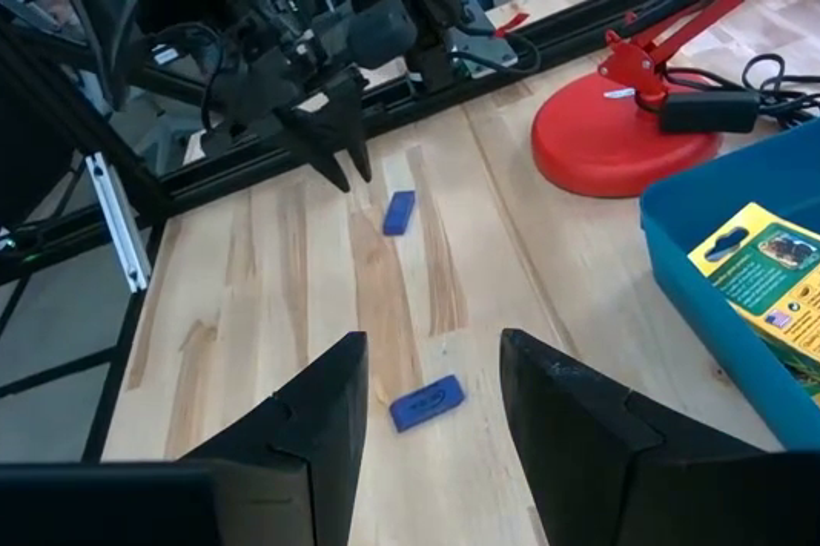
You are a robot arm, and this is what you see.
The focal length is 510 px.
Getting the blue eraser block at pixel (436, 397) to the teal bin at pixel (813, 174) means moving it which way on screen, right or left?
right
Would 20 inches of travel straight ahead put the fingertips short of the blue eraser block at pixel (436, 397)?
No
Quick one: in the image, is the teal bin at pixel (813, 174) down or up from the blue eraser block at pixel (436, 397)?
up
If the gripper moves 5.8 inches straight forward, do its fingertips undershoot the position level with the teal bin at pixel (813, 174)?
Yes
